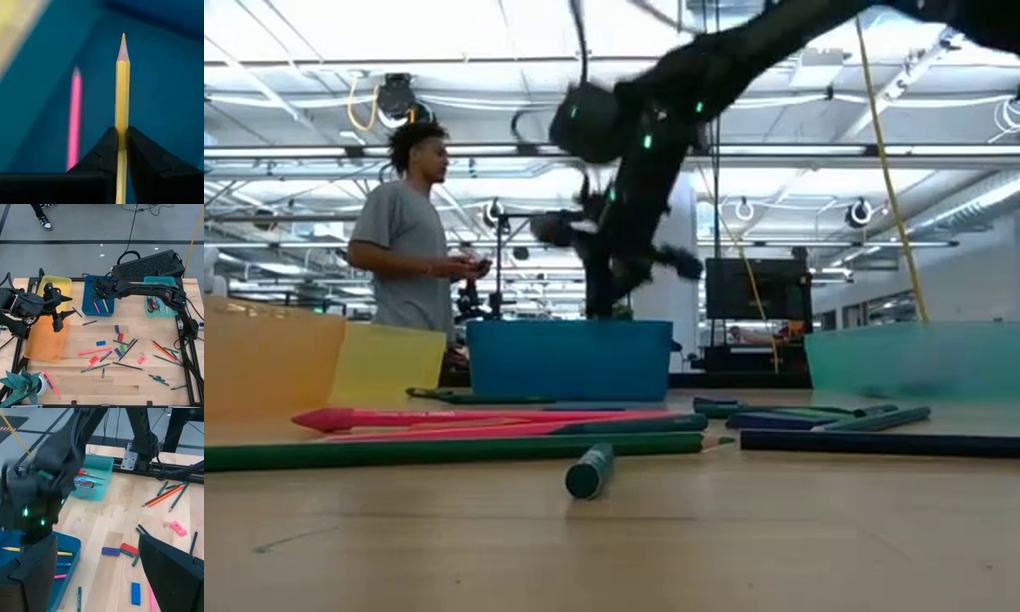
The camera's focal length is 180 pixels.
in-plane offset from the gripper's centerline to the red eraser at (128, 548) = 120 millimetres to the right / 219 millimetres down.
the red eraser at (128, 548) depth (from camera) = 517 millimetres.
